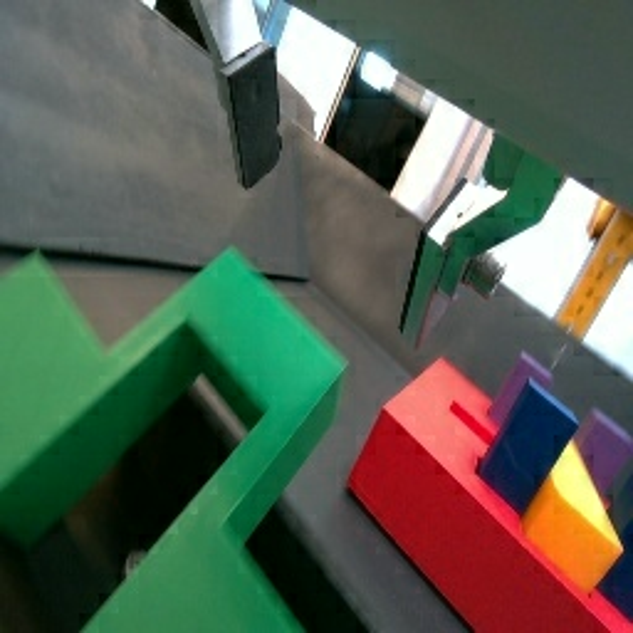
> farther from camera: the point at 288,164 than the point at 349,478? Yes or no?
yes
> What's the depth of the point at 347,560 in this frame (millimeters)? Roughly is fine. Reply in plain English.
From where the picture was taken, the point at 347,560 is about 215 mm away.
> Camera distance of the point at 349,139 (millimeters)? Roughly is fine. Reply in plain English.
Along the camera's viewing axis, the point at 349,139 is 3119 mm out.
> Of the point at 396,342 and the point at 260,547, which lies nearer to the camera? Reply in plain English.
Between the point at 396,342 and the point at 260,547, the lens is nearest to the point at 260,547.
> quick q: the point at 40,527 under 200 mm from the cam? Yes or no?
yes
